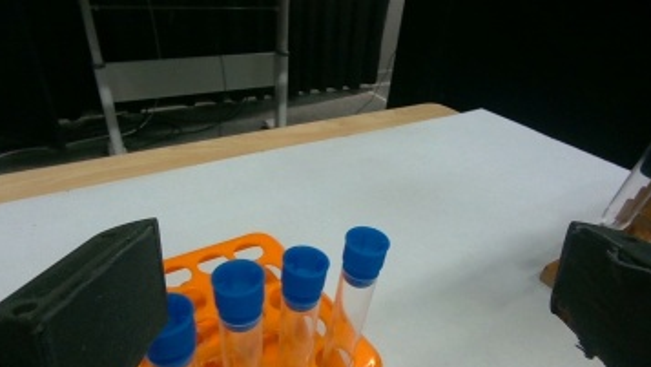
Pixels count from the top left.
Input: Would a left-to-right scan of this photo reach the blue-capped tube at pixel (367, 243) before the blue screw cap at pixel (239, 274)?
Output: no
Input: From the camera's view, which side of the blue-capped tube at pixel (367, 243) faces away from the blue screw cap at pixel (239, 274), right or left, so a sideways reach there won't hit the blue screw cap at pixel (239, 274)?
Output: right
